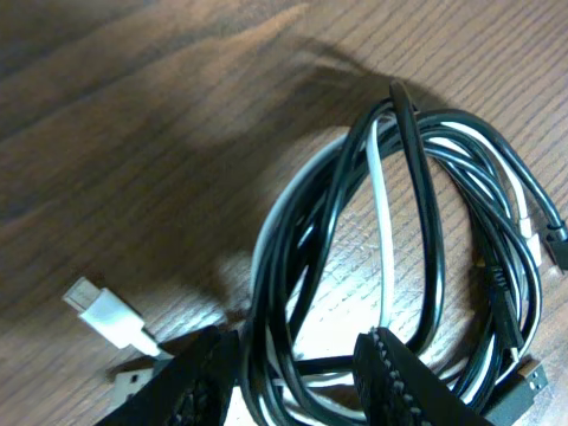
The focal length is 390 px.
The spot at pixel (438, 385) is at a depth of 6.2 centimetres.
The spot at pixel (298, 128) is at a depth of 13.2 centimetres.
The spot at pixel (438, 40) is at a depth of 14.2 centimetres.
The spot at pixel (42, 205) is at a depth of 11.5 centimetres.
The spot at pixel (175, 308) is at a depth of 12.7 centimetres.
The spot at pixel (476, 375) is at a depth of 14.7 centimetres.
